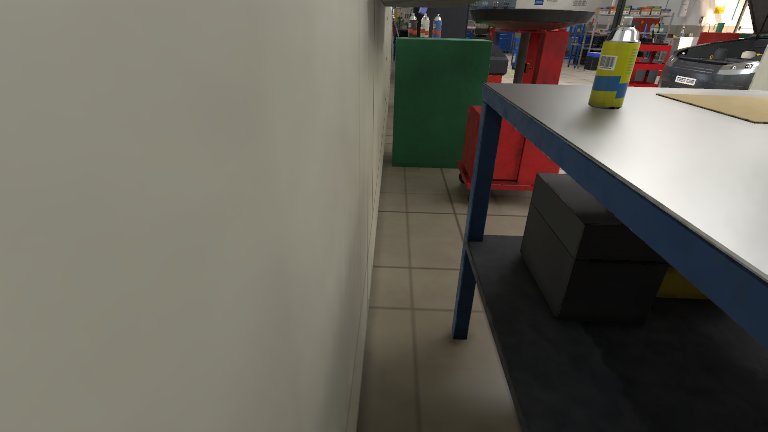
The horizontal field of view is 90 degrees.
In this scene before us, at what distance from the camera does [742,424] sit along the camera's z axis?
2.174ft

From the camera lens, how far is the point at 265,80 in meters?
0.213

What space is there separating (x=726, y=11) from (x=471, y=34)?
25.374ft

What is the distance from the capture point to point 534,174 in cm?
230.4

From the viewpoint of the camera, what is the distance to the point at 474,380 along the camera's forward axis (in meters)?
1.229

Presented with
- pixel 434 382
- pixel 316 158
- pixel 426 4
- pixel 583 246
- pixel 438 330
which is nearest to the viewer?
pixel 316 158

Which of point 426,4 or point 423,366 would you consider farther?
point 426,4

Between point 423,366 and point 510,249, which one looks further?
point 423,366

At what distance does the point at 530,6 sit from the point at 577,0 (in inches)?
71.21

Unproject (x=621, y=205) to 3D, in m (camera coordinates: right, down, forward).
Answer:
(0.249, -0.011, 0.405)

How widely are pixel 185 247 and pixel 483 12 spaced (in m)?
2.195

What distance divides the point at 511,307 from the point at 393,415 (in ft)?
1.608

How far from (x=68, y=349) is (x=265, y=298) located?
14.1 centimetres

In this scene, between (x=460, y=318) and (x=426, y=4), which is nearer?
(x=460, y=318)

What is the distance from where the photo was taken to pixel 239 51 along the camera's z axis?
176mm

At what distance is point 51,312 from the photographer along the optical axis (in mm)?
82

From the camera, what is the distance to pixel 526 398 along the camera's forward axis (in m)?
0.699

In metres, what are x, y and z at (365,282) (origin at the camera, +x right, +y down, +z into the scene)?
(-0.060, 0.216, 1.249)

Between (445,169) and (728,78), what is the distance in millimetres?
3862

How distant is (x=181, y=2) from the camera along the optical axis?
127 millimetres

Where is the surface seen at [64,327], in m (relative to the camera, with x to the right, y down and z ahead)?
(-0.071, 0.025, 0.085)

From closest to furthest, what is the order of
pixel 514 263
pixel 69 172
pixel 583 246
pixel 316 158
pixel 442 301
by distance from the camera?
pixel 69 172 → pixel 316 158 → pixel 583 246 → pixel 514 263 → pixel 442 301

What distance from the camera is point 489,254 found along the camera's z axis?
1.136m
